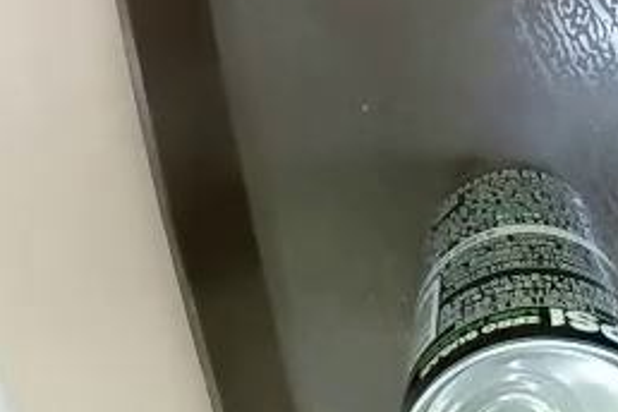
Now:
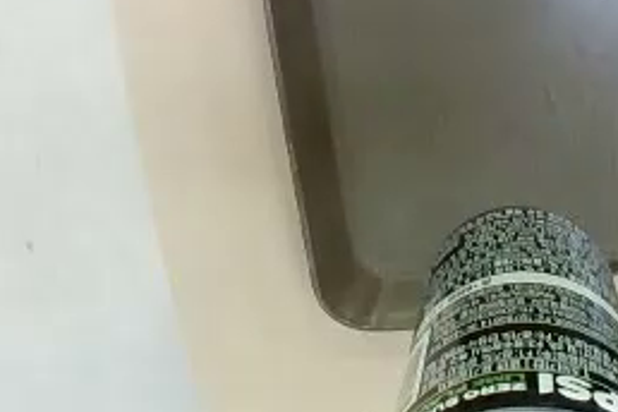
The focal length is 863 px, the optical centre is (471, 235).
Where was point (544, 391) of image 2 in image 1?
moved
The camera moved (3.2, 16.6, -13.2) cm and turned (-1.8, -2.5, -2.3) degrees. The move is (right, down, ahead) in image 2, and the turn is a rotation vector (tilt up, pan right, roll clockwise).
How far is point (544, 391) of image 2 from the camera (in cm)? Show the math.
Same point in image 1: it moved, so can't triangulate
Depth ≈ 12.6 cm
